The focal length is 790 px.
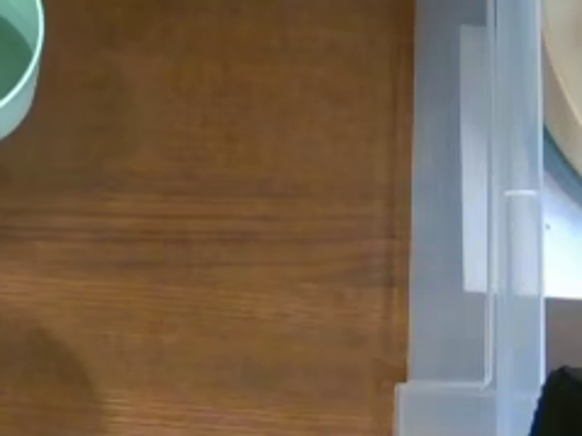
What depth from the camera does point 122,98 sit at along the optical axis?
1.150ft

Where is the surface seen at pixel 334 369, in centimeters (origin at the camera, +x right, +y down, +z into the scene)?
(1.7, 6.4, 35.6)

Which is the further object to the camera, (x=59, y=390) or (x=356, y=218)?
(x=356, y=218)

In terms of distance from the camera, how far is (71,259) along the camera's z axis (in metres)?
0.337

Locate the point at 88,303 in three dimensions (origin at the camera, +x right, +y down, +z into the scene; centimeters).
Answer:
(-8.7, 3.7, 33.7)

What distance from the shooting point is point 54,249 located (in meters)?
0.336

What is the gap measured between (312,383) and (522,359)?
5.39 inches

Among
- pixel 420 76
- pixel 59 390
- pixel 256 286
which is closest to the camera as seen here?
pixel 59 390

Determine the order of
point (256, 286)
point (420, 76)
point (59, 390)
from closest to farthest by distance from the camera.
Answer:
point (59, 390), point (256, 286), point (420, 76)

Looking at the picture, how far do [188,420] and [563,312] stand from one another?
17.4 cm

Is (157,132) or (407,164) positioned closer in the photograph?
(157,132)

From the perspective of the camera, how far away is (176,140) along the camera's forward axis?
1.160 feet

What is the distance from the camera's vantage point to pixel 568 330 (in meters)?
0.381

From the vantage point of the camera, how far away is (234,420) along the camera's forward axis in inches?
13.56

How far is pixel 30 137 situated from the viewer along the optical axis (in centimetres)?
33.9

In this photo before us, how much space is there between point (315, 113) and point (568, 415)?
0.281 metres

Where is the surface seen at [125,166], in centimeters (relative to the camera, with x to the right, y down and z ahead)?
(-7.4, -2.3, 34.7)

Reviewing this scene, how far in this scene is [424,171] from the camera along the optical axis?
370 mm

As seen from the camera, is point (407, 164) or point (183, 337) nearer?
point (183, 337)

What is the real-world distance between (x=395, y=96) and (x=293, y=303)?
0.355 feet

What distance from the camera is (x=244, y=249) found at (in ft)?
1.163

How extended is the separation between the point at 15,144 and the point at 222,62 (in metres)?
0.102

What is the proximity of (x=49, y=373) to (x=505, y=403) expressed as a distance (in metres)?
0.187
